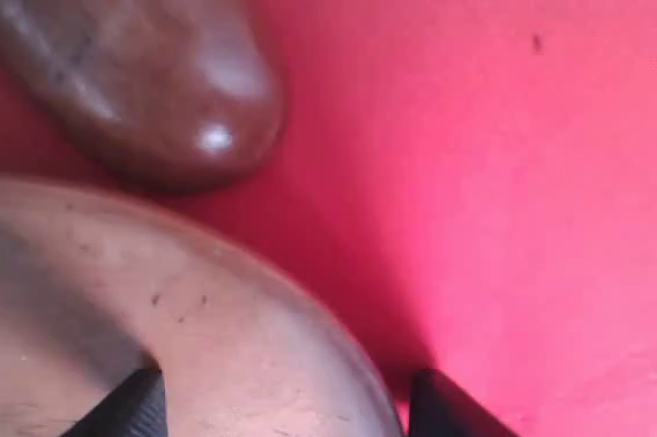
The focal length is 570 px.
Are my fingertips within 16cm of the brown egg at (x=165, y=89)? (Y/N)
=> Y
